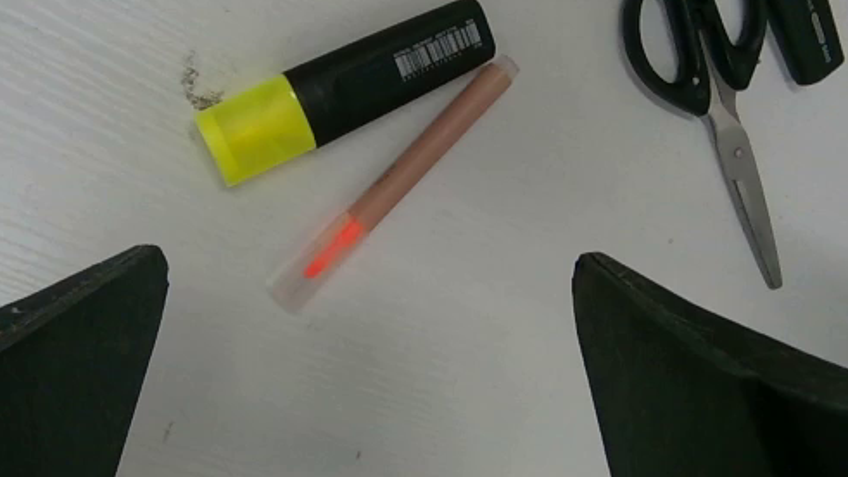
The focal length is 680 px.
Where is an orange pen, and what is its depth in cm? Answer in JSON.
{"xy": [296, 286], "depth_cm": 24.2}
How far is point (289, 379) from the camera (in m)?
0.25
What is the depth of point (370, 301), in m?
0.25
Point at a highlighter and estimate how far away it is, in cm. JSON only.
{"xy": [296, 113], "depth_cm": 21.6}
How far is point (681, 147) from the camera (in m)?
0.28
